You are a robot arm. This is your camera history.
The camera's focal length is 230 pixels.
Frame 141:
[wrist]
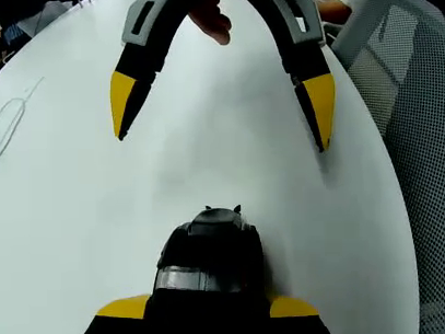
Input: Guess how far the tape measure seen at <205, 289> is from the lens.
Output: 71 mm.
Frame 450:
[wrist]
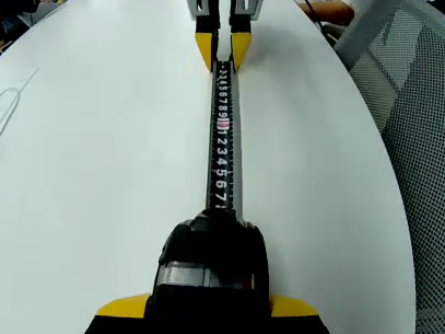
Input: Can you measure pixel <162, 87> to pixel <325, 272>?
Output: 251 mm.
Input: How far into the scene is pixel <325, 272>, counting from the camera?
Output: 142 mm.
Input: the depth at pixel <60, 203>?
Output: 181 mm.
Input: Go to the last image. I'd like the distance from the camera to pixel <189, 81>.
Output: 260 mm.
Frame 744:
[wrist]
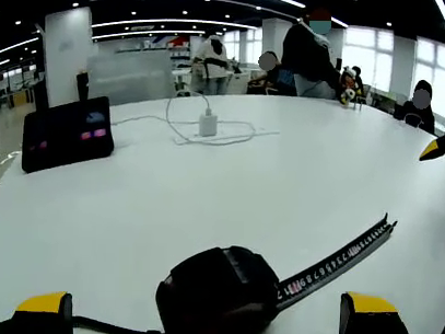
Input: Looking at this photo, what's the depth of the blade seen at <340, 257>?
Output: 222 mm.
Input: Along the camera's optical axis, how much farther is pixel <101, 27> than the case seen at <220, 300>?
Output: 4607 mm.
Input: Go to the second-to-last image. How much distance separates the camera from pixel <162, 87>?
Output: 258 mm.
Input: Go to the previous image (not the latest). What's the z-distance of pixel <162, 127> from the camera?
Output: 222 mm.
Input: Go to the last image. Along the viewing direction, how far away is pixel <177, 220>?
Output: 293 mm.
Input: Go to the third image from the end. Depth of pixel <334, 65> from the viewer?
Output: 276 mm.
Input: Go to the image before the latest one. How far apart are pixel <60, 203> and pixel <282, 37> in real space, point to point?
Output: 370 mm.
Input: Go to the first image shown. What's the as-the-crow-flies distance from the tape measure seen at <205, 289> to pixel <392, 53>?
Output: 341 mm.
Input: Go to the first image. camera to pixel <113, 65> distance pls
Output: 335 mm.
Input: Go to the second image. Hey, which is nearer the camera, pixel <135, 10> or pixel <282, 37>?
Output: Pixel <282, 37>.
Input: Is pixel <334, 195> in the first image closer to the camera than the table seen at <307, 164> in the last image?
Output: Yes.
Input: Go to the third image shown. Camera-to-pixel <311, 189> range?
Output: 379 mm.
